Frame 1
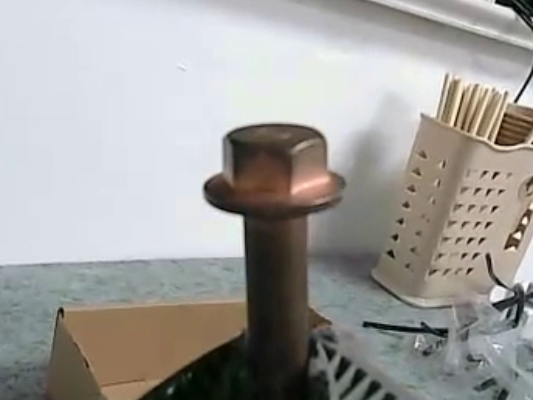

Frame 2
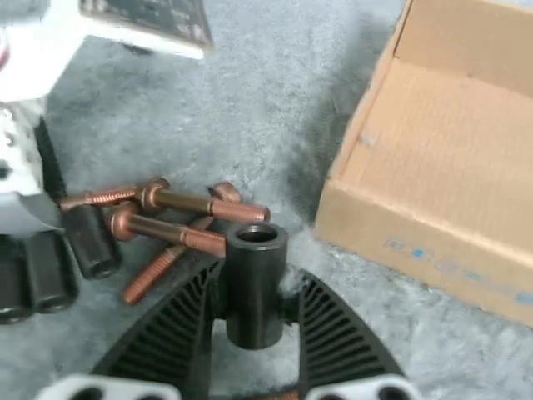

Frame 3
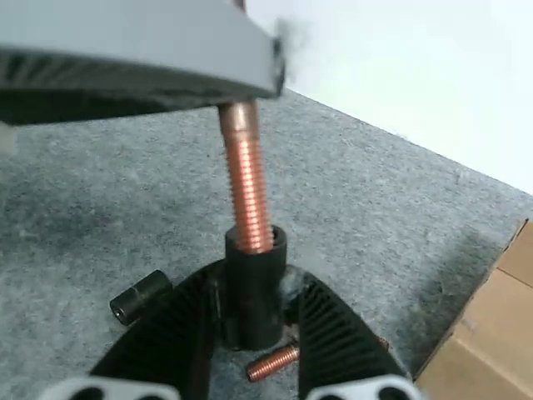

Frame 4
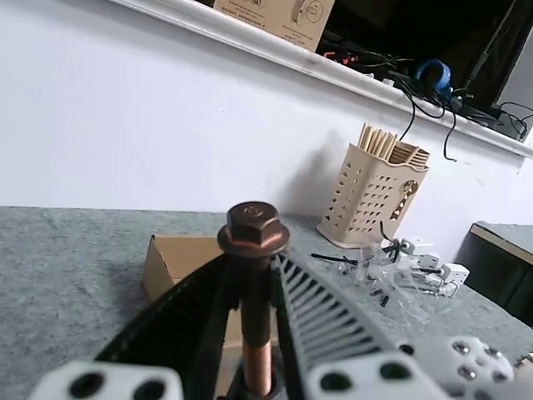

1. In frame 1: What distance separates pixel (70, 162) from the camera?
Around 50.9 centimetres.
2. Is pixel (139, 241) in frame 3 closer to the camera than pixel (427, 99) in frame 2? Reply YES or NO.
NO.
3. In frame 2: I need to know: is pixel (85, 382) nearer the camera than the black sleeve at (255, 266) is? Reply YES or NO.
YES.
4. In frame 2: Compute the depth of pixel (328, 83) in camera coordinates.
Around 24.8 centimetres.
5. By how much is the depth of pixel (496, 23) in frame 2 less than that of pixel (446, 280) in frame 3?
8.0 centimetres.
